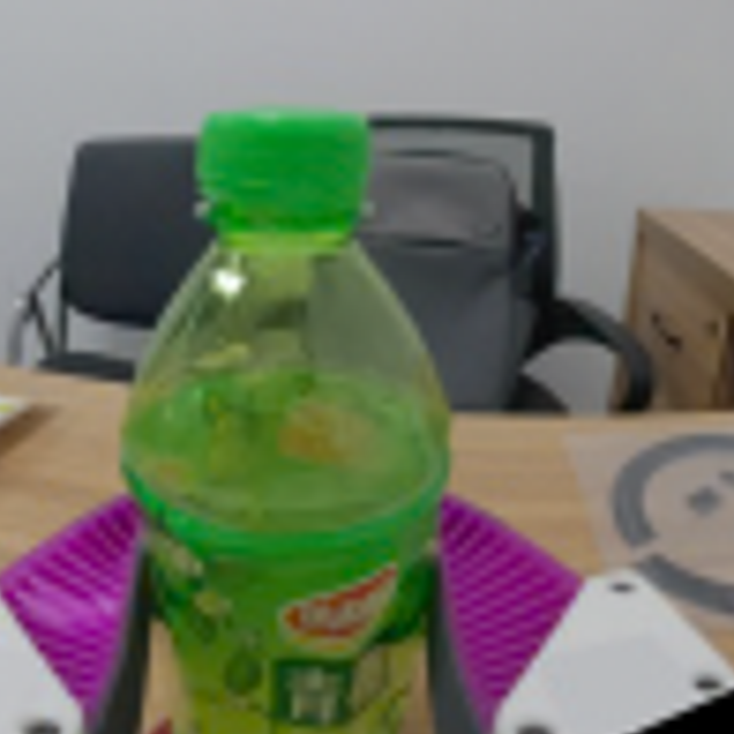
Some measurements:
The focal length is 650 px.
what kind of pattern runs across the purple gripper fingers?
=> ridges
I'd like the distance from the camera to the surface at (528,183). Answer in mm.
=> 1058
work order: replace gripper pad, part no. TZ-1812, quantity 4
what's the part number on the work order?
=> the part number is TZ-1812.
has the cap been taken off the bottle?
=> no, it's still on
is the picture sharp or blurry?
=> fairly blurry and low-res
